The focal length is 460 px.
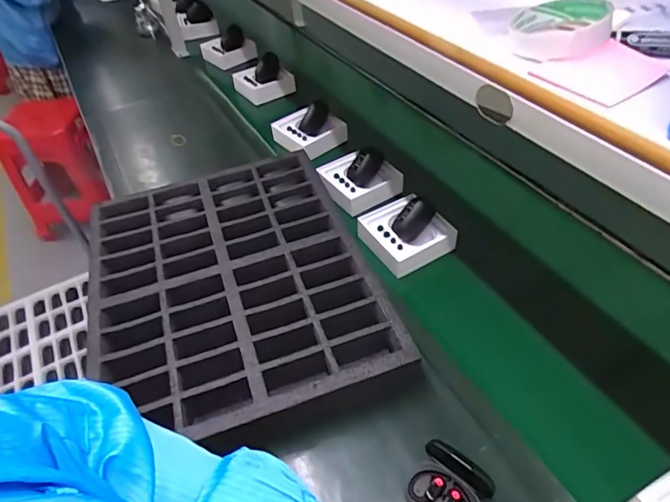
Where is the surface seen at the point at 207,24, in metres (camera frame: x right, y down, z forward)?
(-0.499, -0.887, 1.789)

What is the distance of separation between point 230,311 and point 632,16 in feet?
1.97

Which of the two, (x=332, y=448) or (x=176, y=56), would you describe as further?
(x=176, y=56)

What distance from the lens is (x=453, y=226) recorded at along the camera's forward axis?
0.85 m

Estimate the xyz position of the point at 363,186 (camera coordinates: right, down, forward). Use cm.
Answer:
(6.0, -13.6, 96.1)

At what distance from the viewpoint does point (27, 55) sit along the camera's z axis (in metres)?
1.93

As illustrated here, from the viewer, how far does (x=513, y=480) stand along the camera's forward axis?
23.05 inches

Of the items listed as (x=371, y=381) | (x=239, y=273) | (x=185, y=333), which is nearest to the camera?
(x=371, y=381)

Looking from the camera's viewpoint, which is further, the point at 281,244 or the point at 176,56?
the point at 176,56

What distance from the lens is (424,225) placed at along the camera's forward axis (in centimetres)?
84.9

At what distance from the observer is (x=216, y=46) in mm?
1614

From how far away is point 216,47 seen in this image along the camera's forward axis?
63.34 inches

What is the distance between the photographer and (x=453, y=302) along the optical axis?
86.7cm

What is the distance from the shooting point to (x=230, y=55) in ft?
5.08

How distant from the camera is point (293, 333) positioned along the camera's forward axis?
66.0 centimetres

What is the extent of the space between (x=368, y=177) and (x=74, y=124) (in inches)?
59.17

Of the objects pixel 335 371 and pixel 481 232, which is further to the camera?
pixel 481 232

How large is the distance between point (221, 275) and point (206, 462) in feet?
1.31

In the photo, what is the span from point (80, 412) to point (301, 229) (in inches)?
19.93

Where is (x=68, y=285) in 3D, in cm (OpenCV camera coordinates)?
(-91.8, 11.8, 157.6)

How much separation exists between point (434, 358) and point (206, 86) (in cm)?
129.1

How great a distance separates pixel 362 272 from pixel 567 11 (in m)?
0.44

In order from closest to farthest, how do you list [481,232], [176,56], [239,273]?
[239,273] < [481,232] < [176,56]
